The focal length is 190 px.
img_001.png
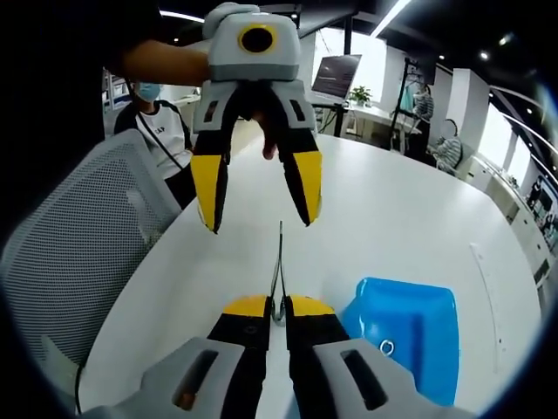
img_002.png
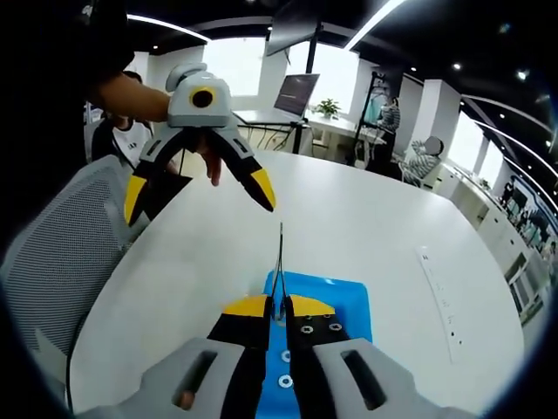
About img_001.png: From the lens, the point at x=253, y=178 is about three hundred fifty-one millimetres away.
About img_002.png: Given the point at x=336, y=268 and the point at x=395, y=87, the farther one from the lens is the point at x=395, y=87.
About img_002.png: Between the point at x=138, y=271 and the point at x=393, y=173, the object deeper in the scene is the point at x=393, y=173.
